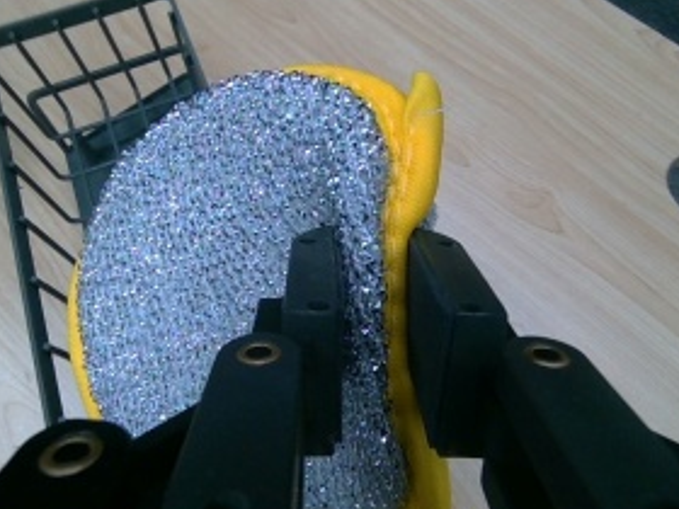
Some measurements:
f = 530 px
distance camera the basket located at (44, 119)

Roughly 0.285 metres.

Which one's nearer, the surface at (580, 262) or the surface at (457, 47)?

The surface at (580, 262) is nearer.

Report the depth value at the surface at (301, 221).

Close to 0.106 metres.

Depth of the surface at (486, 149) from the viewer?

Approximately 0.327 metres.

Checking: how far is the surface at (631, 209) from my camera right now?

Somewhere near 0.312 metres.

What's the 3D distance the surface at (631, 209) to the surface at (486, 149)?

About 0.091 metres, straight-line.

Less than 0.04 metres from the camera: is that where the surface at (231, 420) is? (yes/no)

No.

